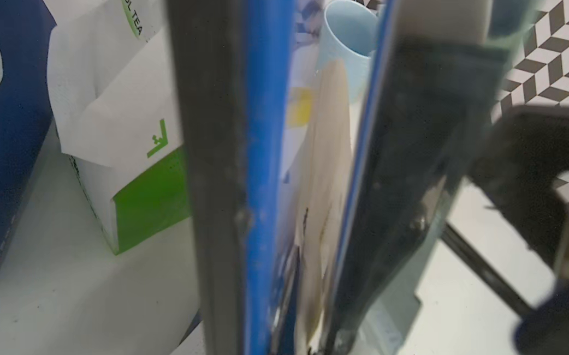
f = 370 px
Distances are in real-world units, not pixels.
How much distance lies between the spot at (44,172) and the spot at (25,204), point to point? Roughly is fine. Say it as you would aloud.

Three centimetres.

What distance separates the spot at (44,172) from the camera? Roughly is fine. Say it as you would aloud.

Thirty-three centimetres.

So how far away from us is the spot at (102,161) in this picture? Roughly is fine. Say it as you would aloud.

Twenty centimetres.

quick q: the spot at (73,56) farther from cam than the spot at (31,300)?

No.

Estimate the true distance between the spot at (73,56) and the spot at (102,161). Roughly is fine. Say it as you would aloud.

Six centimetres.

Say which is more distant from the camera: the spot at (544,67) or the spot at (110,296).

The spot at (544,67).

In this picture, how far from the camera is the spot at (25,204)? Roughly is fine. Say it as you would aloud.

Thirty-one centimetres.

